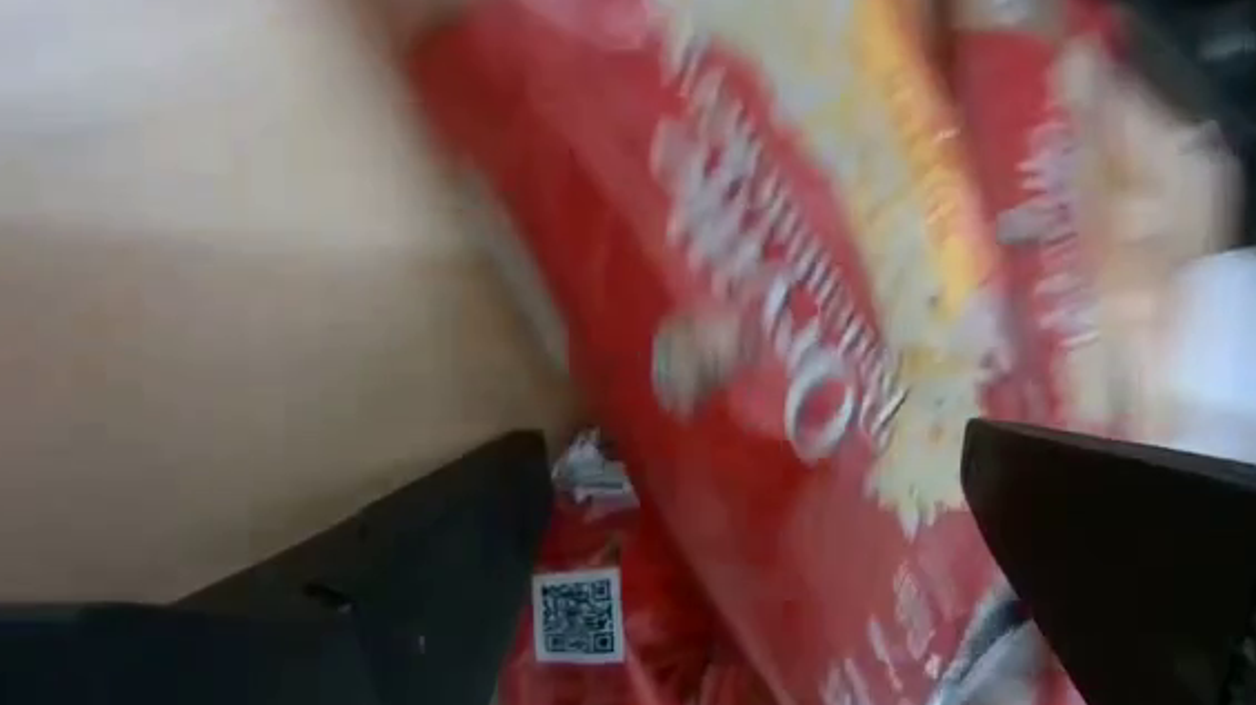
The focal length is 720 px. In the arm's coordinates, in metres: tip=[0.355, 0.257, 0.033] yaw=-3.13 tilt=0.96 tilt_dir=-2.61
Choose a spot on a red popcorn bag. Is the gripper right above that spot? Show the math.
Red popcorn bag: pixel (821, 303)
Going straight down, the gripper lands at: (748, 458)
Gap right in the picture ≈ 0.011 m
Gap up in the picture ≈ 0.024 m
Picture right, in the arm's axes = (cos(yaw), sin(yaw)) = (cos(-3.13), sin(-3.13)) = (-1.000, -0.012)
Picture up, in the arm's axes = (-sin(yaw), cos(yaw)) = (0.012, -1.000)
Move = gap right * picture right + gap up * picture up = 0.011 * (-1.000, -0.012) + 0.024 * (0.012, -1.000) = (-0.011, -0.024) m
Target = tip + move = (0.355, 0.257) + (-0.011, -0.024) = (0.344, 0.233) m
Length of the move = sqrt((-0.011)^2 + (-0.024)^2) = 0.026 m
Lined up (within 0.02 m)? 0.026 >= 0.02, so no
